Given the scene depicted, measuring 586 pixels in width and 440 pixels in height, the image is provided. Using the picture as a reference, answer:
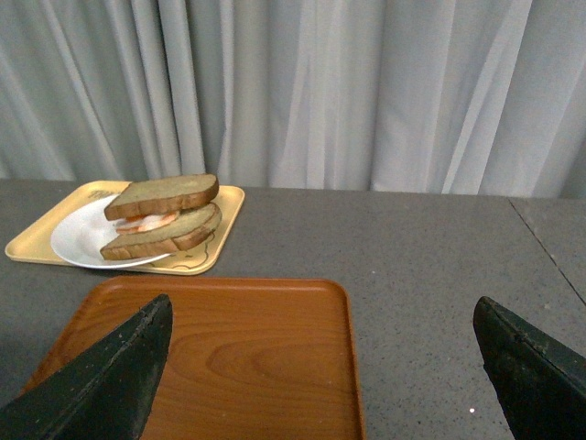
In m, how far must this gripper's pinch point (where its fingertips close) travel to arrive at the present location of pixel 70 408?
0.06

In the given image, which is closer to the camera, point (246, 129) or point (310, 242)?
point (310, 242)

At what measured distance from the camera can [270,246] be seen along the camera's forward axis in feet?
1.73

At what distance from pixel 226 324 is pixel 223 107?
363 millimetres

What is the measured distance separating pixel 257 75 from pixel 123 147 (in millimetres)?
295

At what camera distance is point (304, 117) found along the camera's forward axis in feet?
1.93

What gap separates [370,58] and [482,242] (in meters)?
0.32

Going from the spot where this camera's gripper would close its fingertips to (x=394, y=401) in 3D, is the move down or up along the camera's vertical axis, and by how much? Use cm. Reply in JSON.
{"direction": "down", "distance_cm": 13.9}

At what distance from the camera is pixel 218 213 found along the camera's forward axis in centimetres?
50.4

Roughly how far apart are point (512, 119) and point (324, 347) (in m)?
0.46

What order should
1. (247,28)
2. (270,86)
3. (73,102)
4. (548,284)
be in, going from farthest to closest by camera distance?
1. (73,102)
2. (270,86)
3. (247,28)
4. (548,284)

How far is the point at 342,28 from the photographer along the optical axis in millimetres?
526

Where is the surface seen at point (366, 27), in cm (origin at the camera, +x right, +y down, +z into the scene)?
(10.8, -29.0, 53.3)

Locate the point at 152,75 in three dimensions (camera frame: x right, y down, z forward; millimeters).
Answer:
(-222, -234, 570)

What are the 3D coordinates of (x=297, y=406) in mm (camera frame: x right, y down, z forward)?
(4, 163, 324)

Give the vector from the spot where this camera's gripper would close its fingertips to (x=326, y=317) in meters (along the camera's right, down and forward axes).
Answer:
(0.029, 0.082, 0.310)

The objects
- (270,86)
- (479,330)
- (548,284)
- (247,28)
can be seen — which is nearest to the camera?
(479,330)

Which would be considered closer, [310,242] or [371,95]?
[310,242]

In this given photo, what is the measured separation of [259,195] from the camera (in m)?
0.65

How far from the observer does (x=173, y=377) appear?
350 mm

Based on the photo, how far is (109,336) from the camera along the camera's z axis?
0.08m

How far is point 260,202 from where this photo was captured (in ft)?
2.07

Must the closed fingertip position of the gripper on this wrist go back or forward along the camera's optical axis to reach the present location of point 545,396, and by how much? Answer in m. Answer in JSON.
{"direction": "back", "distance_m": 0.026}

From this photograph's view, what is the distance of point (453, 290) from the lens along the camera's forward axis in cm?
45.0

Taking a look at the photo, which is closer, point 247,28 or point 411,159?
point 247,28

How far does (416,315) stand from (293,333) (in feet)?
0.47

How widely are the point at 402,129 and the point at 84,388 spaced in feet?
1.91
